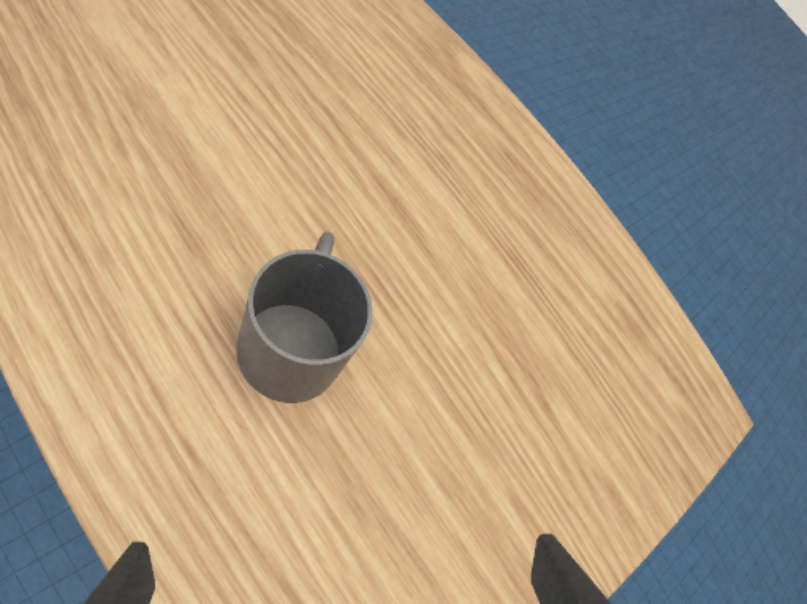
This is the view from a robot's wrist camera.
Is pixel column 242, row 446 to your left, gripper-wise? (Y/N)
Y
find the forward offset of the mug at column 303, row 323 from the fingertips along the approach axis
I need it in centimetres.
36.3 centimetres more.
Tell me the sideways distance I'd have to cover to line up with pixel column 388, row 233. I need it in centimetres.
About 4.5 centimetres right.
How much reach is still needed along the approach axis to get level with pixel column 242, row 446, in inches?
Pixel column 242, row 446: 11.7 inches.
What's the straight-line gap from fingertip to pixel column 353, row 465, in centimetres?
Distance is 33.4 centimetres.
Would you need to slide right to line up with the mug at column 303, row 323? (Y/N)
N
